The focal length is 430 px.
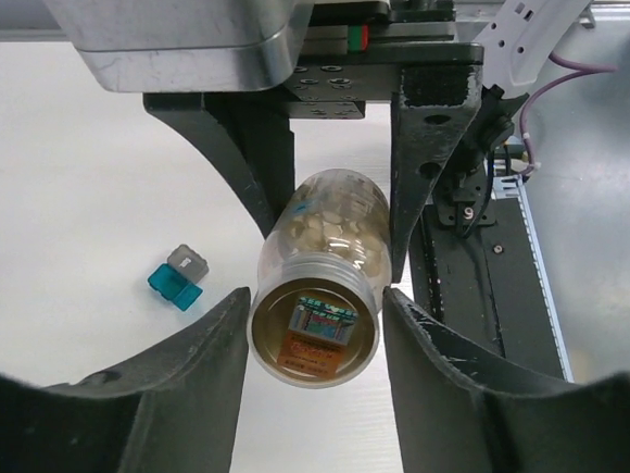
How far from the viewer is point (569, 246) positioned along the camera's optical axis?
1.645 feet

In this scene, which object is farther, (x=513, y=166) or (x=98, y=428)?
(x=513, y=166)

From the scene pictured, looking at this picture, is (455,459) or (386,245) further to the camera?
(386,245)

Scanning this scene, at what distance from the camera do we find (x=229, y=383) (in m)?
0.109

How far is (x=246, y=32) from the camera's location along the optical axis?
0.075 m

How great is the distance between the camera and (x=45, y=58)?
2.032 feet

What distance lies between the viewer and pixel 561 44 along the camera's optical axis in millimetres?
641

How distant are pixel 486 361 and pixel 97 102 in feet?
2.096

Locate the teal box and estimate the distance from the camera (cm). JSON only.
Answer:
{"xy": [175, 277], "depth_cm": 46.4}

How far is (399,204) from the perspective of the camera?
17.1 centimetres

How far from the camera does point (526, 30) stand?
363 mm

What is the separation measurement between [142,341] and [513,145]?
51.5 cm

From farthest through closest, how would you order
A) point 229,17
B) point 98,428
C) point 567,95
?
point 567,95, point 229,17, point 98,428

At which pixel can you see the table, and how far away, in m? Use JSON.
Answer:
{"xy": [79, 146], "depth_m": 0.557}

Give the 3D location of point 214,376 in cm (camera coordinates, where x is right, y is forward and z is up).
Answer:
(-2.2, 9.4, -3.1)

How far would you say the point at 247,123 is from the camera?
6.47 inches

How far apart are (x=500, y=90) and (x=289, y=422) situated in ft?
1.243

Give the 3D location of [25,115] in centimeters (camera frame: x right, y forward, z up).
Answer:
(-38.9, 57.6, 16.2)

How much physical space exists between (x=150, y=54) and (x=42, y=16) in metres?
0.777
